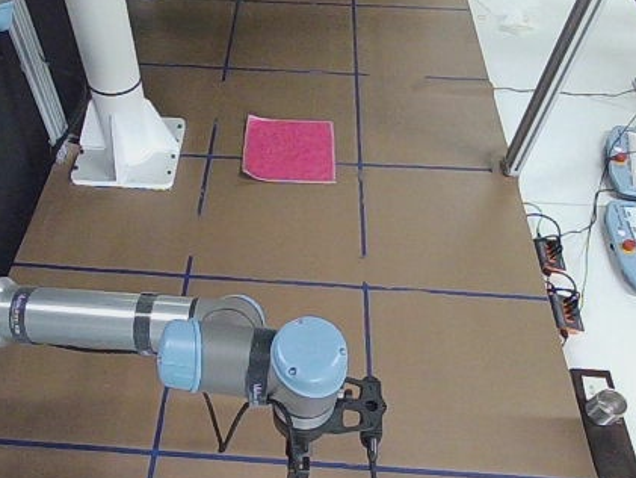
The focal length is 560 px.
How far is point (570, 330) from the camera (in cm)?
127.4
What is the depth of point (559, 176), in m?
1.591
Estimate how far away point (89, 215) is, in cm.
135.2
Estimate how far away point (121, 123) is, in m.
1.331
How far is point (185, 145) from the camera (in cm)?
149.8
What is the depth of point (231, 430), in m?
1.048
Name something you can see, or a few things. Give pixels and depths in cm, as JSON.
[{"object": "small metal cup", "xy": [603, 407], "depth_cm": 108.0}, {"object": "black metal plate", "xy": [612, 450], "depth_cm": 106.3}]
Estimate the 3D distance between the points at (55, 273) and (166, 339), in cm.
78.4
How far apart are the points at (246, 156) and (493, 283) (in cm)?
69.3
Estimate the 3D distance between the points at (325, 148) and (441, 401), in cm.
74.8
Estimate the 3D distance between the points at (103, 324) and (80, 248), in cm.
65.5
